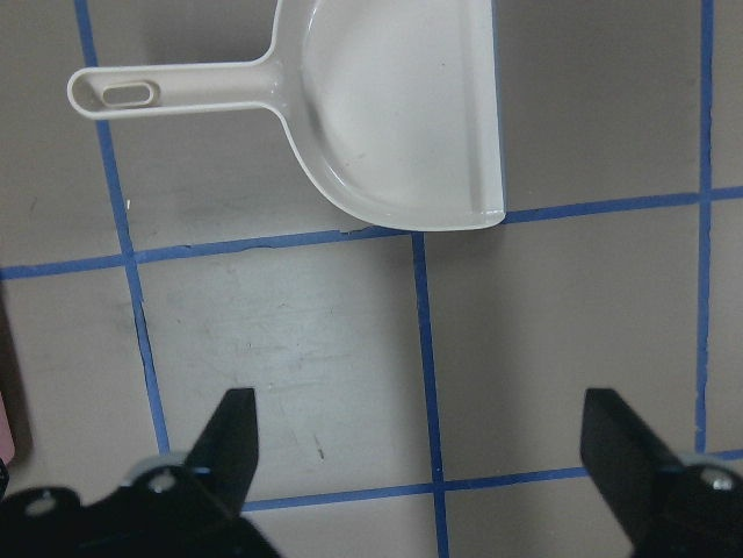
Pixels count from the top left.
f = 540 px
**What's the camera's distance to the handle? Round it.**
15 inches

**how long is the thing, the handle
Round it.**
6 inches

